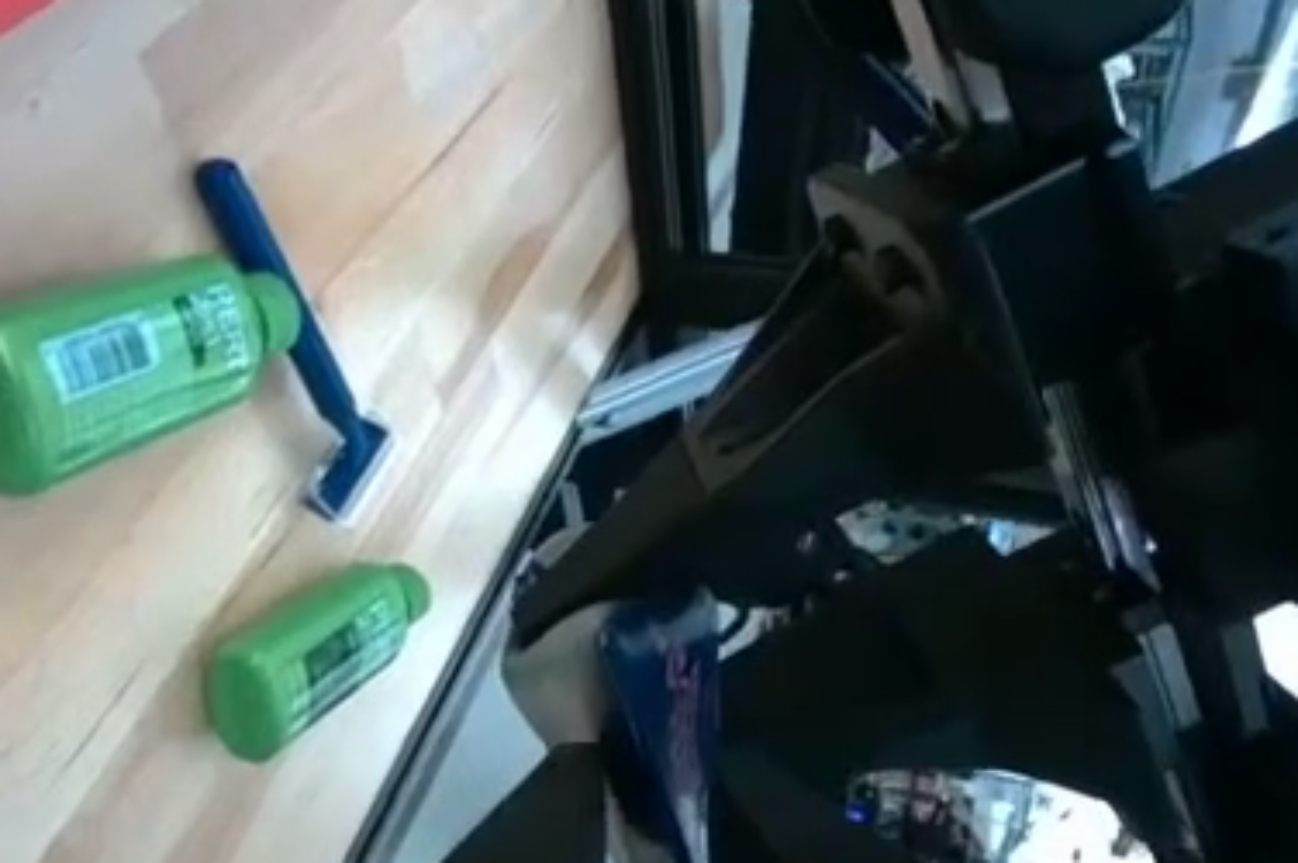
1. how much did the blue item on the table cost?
I can't tell its price from the photo.
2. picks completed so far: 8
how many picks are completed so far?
8 picks have been completed so far.
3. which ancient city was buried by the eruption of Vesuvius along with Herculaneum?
Pompeii
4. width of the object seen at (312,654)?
37 mm
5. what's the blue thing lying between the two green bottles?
A disposable razor
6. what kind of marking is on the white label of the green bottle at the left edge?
It has a barcode printed on it.
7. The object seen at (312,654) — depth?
337 mm
